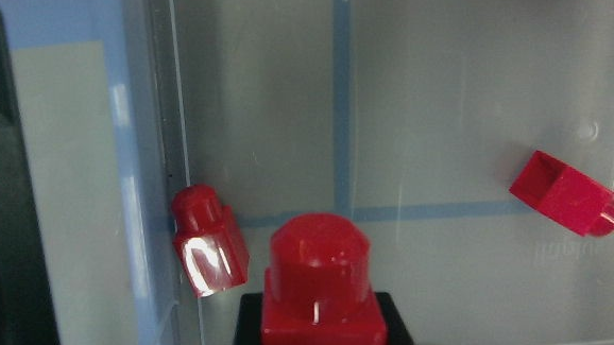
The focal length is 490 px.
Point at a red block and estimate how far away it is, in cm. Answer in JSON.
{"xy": [324, 329], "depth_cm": 12.7}
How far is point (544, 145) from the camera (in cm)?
30.5
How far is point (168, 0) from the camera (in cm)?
27.2
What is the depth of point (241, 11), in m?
0.276
